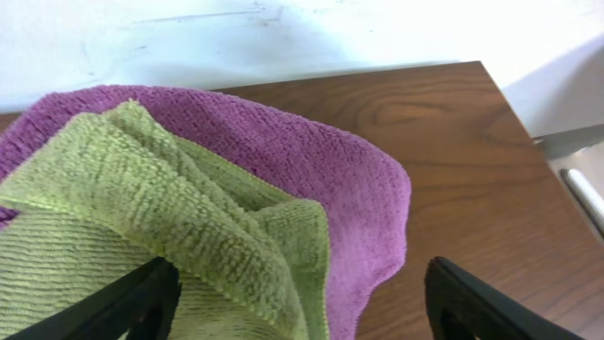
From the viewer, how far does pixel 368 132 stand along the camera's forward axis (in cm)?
30.0

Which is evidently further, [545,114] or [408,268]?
[545,114]

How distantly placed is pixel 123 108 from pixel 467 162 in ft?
1.00

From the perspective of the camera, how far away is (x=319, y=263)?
144 mm

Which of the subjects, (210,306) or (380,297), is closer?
(210,306)

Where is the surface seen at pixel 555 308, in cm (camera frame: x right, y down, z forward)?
(21.5, 11.7, 25.5)

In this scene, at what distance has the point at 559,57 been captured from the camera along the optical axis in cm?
49.3

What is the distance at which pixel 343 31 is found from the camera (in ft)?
0.99

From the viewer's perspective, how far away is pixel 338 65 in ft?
1.12

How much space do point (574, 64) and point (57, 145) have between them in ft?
2.40

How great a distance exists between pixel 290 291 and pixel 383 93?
0.27m

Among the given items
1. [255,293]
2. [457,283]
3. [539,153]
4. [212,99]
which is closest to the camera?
[457,283]

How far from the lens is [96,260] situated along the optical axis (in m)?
0.10

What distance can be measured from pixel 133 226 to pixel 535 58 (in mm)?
598

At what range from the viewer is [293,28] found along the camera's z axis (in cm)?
27.8

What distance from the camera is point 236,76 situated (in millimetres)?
303

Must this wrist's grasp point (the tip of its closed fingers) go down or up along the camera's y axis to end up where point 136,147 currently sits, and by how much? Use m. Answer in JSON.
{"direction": "up", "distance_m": 0.041}

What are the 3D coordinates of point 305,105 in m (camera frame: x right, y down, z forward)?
(0.006, -0.062, 0.302)

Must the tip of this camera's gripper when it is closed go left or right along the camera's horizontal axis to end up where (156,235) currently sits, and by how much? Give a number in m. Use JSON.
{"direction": "left", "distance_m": 0.042}

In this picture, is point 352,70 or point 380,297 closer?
point 380,297

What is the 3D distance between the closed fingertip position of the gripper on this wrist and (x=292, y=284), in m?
0.02

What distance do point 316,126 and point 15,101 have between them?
24.3 cm

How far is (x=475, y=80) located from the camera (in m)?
0.36

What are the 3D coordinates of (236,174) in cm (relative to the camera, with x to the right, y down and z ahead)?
(-3.1, 0.3, 15.0)

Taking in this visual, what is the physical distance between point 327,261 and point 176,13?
0.21 metres

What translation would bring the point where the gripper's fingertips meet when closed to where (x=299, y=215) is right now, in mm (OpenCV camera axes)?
(0, -14, 43)

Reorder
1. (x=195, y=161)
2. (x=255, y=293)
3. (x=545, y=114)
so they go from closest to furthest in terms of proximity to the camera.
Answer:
1. (x=255, y=293)
2. (x=195, y=161)
3. (x=545, y=114)
